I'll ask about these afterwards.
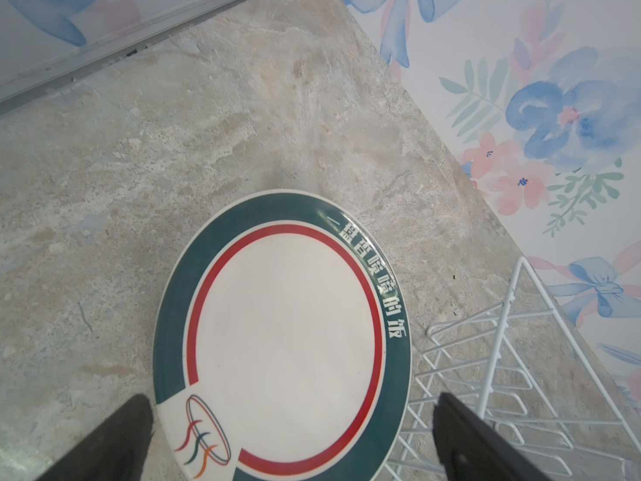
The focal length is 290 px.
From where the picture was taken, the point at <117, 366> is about 171 mm away.
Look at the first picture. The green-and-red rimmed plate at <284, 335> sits 219 mm from the camera.
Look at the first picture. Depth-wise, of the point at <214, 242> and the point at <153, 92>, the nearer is the point at <214, 242>.
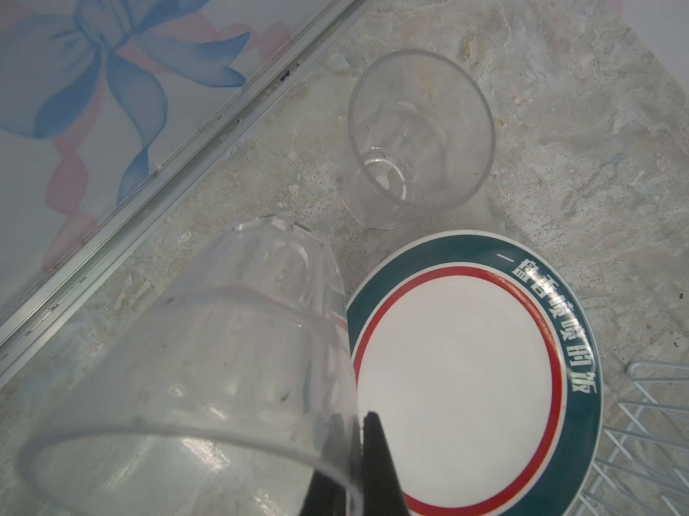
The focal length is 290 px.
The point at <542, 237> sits 265 mm from the camera.
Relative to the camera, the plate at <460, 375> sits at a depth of 203 mm.
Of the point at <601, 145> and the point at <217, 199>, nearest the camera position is the point at <217, 199>.
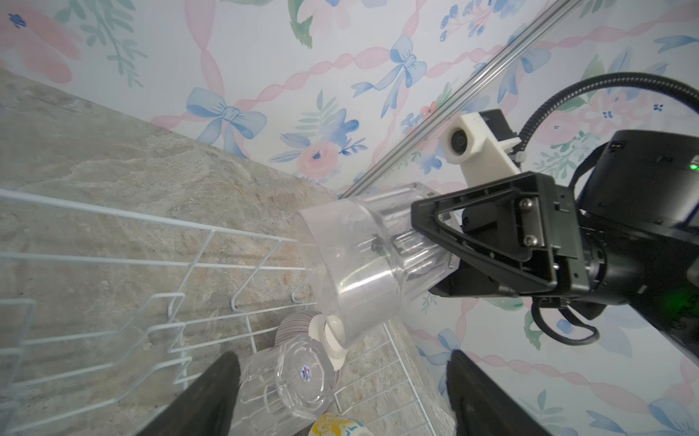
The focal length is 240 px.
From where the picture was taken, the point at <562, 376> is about 568 mm away.
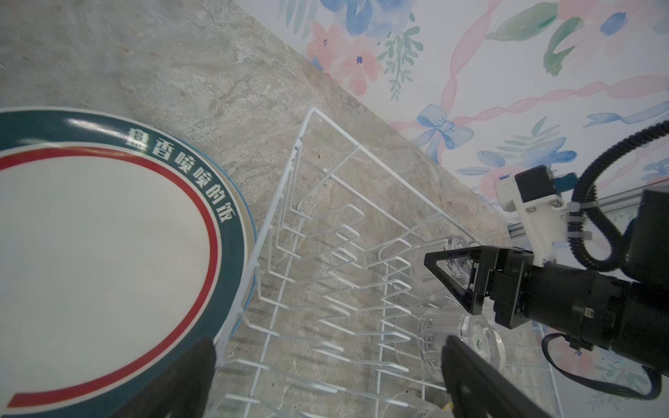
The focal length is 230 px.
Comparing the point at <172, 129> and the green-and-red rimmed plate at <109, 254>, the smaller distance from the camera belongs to the green-and-red rimmed plate at <109, 254>.
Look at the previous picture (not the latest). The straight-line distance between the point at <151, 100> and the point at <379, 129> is 520 mm.
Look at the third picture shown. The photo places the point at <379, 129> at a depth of 703 mm.
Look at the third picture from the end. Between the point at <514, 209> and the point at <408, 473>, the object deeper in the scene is the point at <514, 209>.
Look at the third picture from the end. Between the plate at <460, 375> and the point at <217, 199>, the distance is 214 mm.
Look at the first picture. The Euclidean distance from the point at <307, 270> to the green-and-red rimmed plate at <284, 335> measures 53 mm.
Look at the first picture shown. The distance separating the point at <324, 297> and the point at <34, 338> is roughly 192 mm.
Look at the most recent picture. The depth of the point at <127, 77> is 247 mm.
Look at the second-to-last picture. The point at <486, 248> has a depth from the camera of 140 mm.
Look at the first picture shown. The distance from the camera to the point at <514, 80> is 412 mm.
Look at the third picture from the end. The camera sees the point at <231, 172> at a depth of 223 mm.
